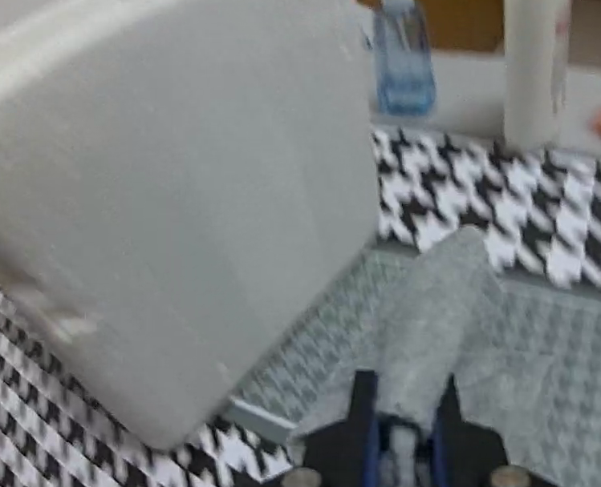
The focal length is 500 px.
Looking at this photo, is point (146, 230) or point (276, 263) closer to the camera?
point (146, 230)

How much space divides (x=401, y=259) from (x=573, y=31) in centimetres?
287.8

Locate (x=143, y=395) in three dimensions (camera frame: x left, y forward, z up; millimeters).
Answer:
(61, 172, -55)

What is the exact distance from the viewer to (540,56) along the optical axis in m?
0.25

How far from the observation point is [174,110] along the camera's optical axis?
147mm

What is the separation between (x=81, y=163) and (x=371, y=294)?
157 mm

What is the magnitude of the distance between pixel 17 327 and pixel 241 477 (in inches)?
8.06

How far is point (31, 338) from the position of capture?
280 millimetres

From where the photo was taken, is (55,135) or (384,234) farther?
(384,234)

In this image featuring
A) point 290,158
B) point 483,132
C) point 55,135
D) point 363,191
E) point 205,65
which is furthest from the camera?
point 483,132

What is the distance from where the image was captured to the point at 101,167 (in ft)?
0.44

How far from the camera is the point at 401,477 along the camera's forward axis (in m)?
0.09

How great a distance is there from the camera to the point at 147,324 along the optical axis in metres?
0.17

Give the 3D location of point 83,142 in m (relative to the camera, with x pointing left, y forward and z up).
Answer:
(0.062, 0.127, 0.028)

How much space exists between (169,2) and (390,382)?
0.394 feet

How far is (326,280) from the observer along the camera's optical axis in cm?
24.2

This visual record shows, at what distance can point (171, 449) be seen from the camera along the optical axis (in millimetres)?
198

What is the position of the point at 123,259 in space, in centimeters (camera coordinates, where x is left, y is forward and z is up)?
(5.7, 15.0, -0.5)

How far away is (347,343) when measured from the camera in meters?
0.22

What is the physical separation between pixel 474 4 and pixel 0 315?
82.64 inches

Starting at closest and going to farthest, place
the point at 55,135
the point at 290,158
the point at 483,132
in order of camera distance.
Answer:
1. the point at 55,135
2. the point at 290,158
3. the point at 483,132

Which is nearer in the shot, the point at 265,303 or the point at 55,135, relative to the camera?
the point at 55,135

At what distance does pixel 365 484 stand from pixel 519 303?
16.9 cm
